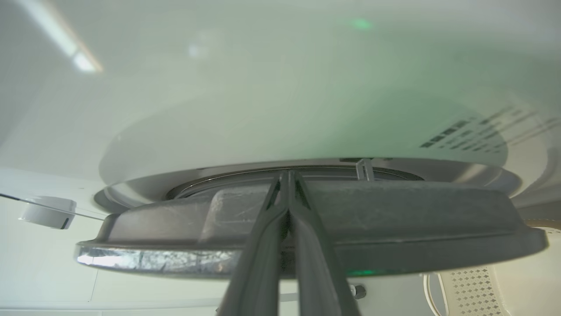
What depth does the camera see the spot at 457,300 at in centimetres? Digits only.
43.5

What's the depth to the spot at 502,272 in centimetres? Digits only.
39.2

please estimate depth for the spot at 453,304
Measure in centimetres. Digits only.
43.4

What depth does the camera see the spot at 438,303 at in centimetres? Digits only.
43.3

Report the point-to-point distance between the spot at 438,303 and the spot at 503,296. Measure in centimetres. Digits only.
11.3

